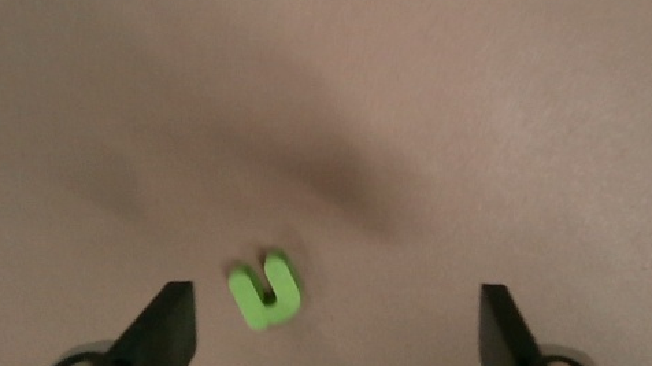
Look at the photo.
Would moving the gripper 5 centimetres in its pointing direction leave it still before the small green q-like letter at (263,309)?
no
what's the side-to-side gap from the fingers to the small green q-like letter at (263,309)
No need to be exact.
left by 0.03 metres
